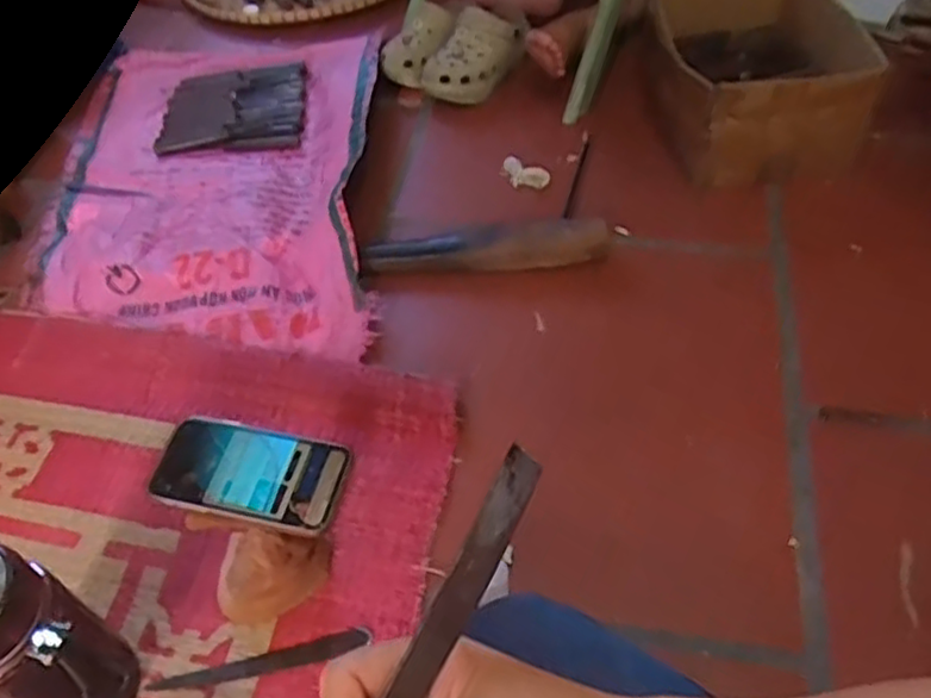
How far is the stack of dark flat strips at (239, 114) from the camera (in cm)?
121.6
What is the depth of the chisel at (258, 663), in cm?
69.8
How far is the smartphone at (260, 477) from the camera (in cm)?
60.9
